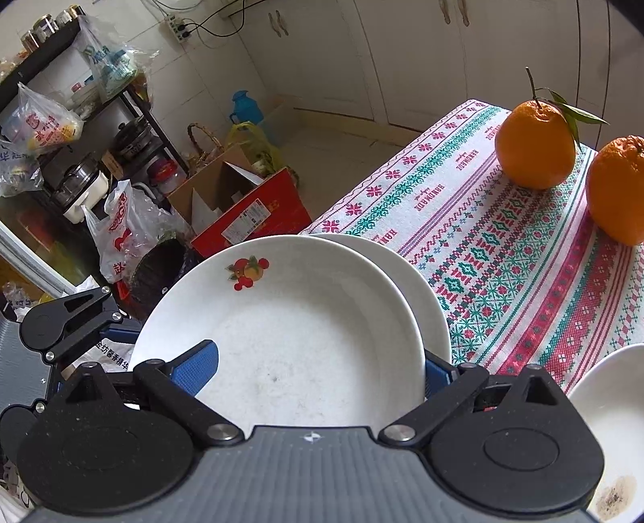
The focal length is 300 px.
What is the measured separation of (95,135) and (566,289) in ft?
5.715

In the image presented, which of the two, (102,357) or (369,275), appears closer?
(369,275)

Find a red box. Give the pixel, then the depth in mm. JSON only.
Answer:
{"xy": [258, 213], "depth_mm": 767}

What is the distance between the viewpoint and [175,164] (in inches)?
48.22

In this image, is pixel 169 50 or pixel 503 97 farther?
pixel 169 50

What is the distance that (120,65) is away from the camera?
0.699 m

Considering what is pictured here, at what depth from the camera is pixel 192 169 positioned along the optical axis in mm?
1163

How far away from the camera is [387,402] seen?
12.1 centimetres

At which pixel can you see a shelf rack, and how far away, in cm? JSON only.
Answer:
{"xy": [154, 123], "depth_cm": 101.5}

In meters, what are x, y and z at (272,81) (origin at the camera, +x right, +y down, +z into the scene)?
(-0.227, -1.132, 1.473)

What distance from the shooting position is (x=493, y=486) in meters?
0.036

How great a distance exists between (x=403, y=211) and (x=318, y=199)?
0.973 metres

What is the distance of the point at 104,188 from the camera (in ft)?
3.221

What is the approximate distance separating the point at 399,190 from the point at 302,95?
145.6 cm

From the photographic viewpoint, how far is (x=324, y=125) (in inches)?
58.04

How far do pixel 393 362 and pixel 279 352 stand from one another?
6.3 centimetres

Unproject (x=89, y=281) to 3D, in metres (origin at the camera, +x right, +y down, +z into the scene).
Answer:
(-0.577, 0.013, 0.624)

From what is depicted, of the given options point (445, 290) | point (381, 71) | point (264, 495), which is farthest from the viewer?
point (381, 71)

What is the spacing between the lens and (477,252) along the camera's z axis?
0.207 meters
